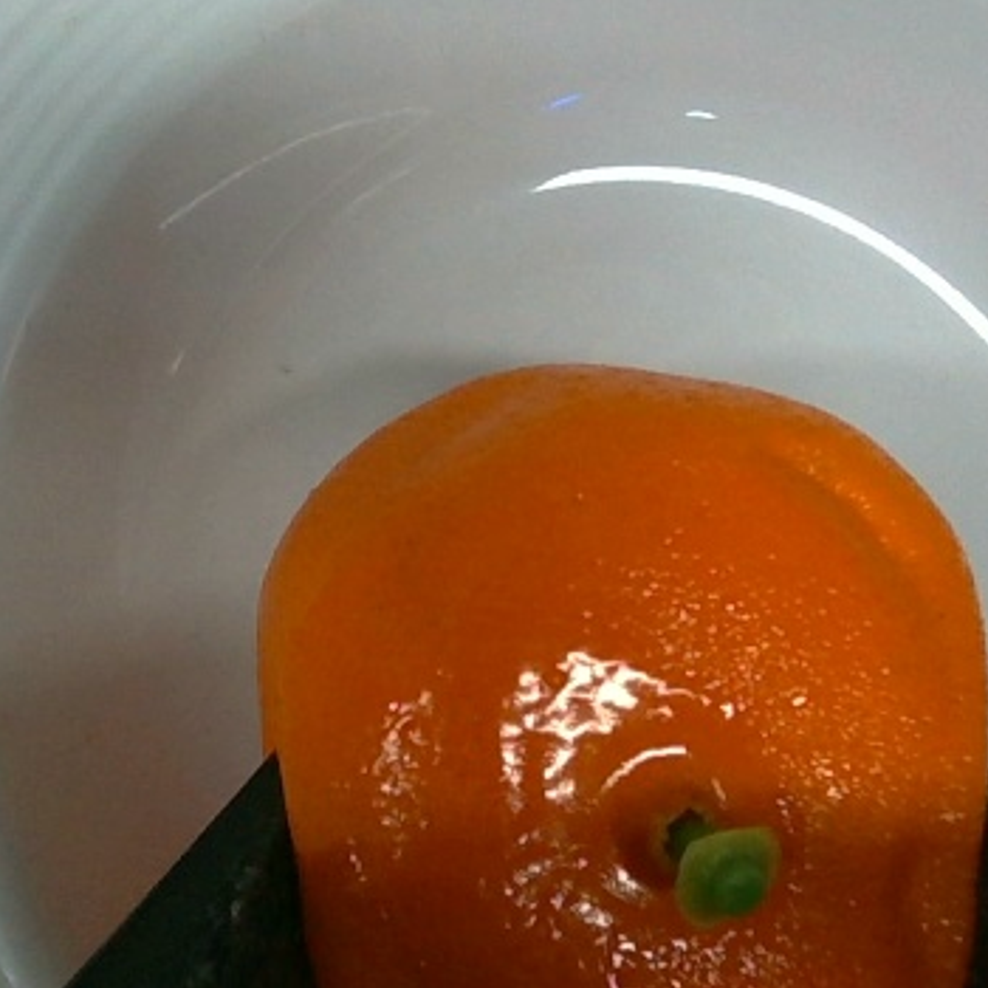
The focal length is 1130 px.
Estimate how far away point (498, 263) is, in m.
0.14
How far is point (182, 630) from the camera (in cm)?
12.9
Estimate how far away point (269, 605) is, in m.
0.09
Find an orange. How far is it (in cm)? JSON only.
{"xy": [597, 616], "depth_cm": 8.0}
